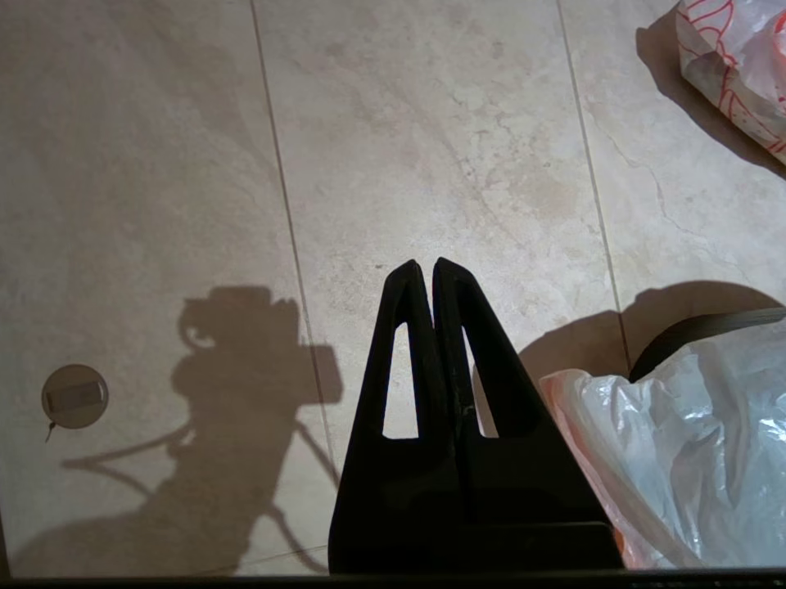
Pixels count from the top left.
Input: What does the round floor fitting measure across?
a. 6.0 centimeters
b. 11.3 centimeters
Output: a.
Input: Which of the two, the bag or the round floor fitting, is further from the camera?
a. the round floor fitting
b. the bag
Output: a.
Input: How far apart, point to point, are the bag and the round floor fitting?
a. 89.0 centimeters
b. 52.4 centimeters
Output: b.
